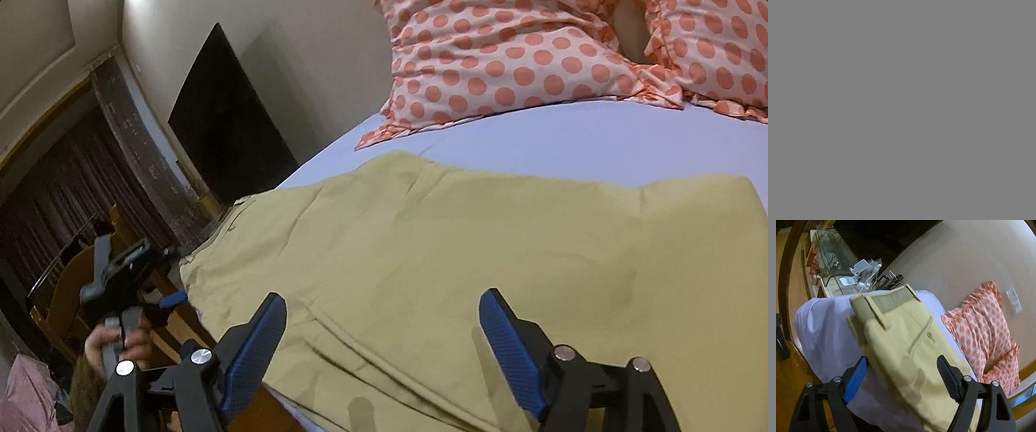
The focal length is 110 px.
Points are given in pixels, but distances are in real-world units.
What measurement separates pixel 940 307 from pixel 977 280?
1.010ft

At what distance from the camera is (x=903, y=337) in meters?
0.143

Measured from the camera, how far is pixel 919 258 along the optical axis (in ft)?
2.004

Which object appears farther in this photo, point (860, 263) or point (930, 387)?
point (860, 263)

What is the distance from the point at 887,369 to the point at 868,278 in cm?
57.7

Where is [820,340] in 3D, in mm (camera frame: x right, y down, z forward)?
(-138, 23, 133)

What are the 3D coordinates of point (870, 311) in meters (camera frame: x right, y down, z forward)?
(-0.039, -0.017, 0.114)

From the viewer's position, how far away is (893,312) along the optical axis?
6.25 inches

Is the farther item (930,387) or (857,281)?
(857,281)

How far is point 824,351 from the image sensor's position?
0.139 meters

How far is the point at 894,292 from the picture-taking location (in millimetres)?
191

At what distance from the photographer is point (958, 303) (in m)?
0.593

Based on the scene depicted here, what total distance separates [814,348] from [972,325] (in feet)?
1.912

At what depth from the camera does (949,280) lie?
0.582 meters

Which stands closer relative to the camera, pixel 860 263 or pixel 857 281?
pixel 860 263

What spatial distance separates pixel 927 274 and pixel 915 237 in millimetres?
255

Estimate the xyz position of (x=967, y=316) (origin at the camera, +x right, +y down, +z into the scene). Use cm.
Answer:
(29.9, -4.7, 46.4)

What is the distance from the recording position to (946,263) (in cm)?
55.4

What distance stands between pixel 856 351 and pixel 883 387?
5.4 centimetres

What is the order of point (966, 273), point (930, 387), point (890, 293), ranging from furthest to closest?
point (966, 273)
point (890, 293)
point (930, 387)

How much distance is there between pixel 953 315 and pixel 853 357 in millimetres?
485

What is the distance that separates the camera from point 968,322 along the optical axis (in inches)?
17.84

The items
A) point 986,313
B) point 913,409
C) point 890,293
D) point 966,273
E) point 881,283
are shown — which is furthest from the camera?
point 881,283
